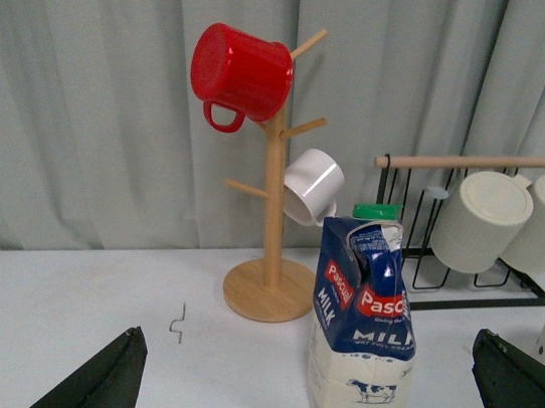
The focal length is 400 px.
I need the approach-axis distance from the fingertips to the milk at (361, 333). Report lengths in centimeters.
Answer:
~12.8 cm
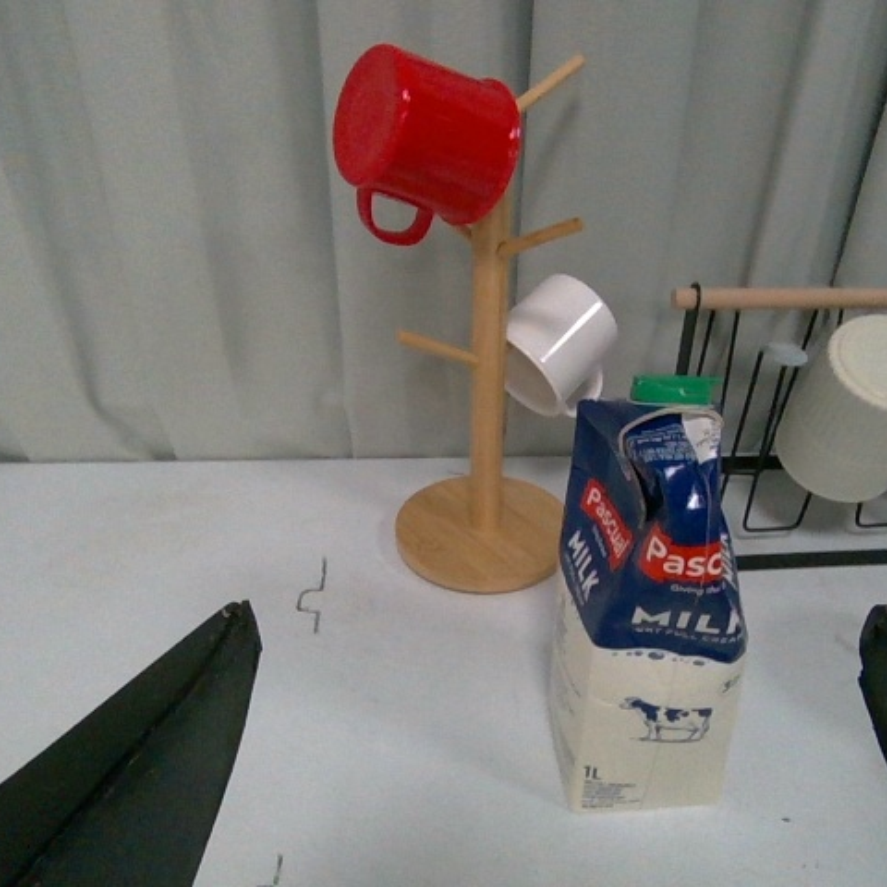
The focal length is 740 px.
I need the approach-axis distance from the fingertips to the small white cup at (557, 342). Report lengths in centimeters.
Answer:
~34.8 cm
